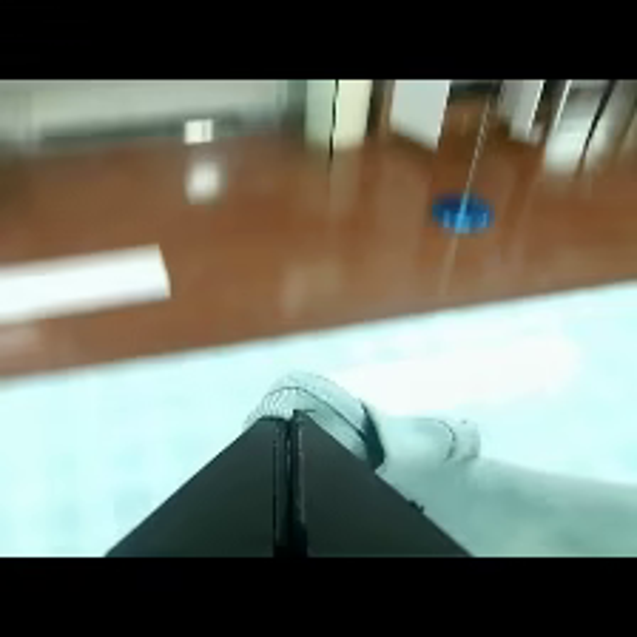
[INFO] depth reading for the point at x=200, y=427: 87.2 cm
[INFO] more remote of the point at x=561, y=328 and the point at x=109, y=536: the point at x=561, y=328
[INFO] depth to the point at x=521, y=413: 91.5 cm
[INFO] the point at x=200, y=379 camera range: 93.3 cm
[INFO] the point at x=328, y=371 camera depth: 95.5 cm
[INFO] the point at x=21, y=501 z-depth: 78.1 cm
